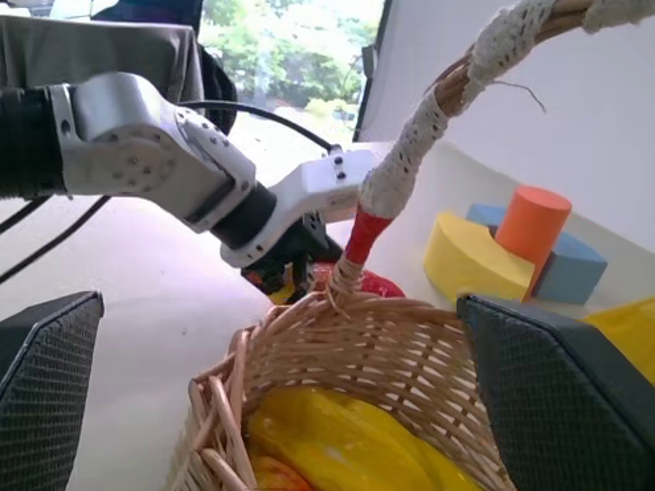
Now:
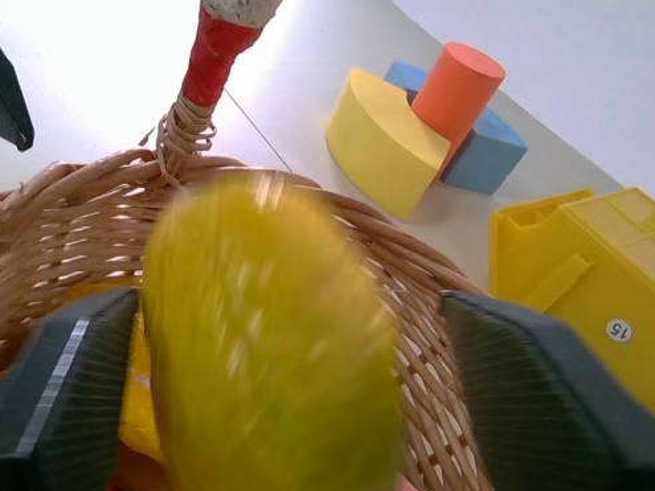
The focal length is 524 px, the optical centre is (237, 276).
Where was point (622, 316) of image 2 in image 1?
out of view
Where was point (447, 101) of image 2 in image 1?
[525, 231]
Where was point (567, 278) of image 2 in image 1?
out of view
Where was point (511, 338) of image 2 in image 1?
on the gripper
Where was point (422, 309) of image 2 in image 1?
hidden
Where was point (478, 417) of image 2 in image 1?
on the gripper
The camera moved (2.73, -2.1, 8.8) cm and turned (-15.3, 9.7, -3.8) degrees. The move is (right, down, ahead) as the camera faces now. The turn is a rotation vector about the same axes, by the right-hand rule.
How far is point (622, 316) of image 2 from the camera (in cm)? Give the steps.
In image 1: out of view, so can't triangulate
Estimated depth ≈ 27.4 cm
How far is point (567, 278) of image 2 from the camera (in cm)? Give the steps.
In image 1: out of view, so can't triangulate
Estimated depth ≈ 29.3 cm
